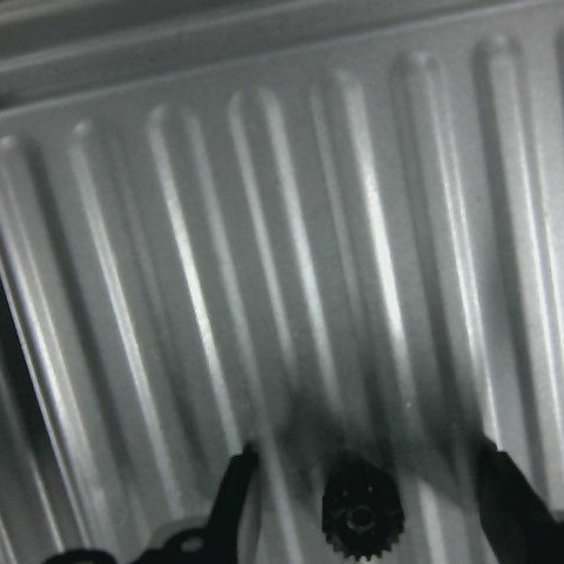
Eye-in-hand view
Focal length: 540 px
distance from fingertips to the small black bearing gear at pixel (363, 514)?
About 18 mm from the small black bearing gear at pixel (363, 514).
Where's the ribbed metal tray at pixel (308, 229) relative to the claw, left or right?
left
